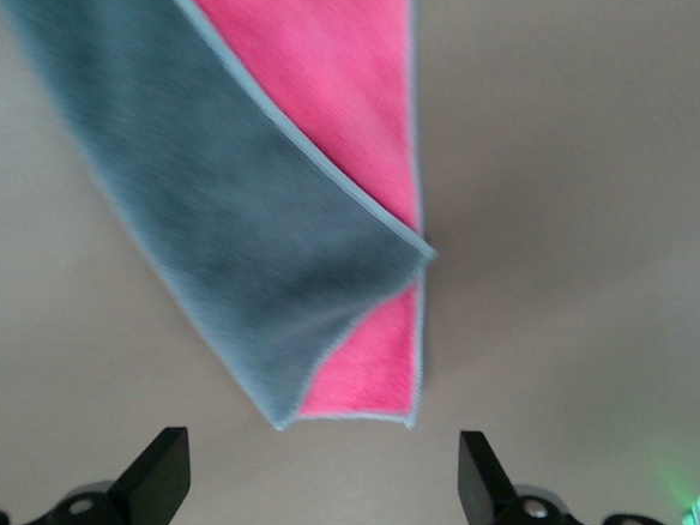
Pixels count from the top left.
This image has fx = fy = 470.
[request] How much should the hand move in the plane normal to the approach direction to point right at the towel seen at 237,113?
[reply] In the gripper's own frame, pointing the fingers straight at the towel seen at 237,113 calls for a shift of 4.4 centimeters to the left and 12.6 centimeters up.
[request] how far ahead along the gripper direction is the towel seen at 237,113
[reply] The axial distance from the jaws to the towel seen at 237,113 is 6.2 centimeters.
